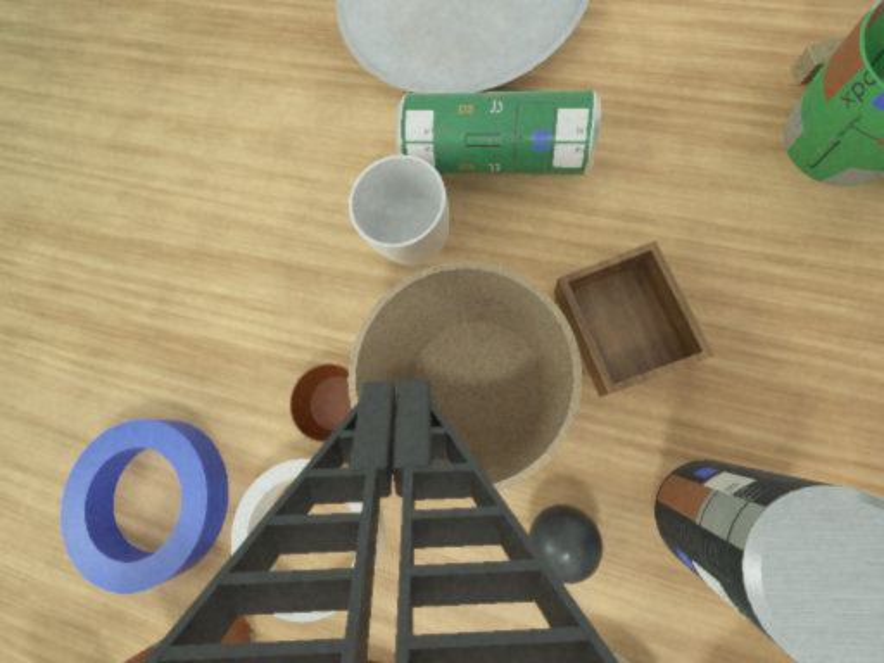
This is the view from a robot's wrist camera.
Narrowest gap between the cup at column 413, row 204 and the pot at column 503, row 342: 3.8 cm
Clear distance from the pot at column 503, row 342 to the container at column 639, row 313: 2.0 cm
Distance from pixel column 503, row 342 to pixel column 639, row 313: 9.2 cm
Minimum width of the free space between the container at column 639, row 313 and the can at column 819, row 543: 5.5 cm
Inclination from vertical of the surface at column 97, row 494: 0°
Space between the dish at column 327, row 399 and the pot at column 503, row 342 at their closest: 2.3 cm
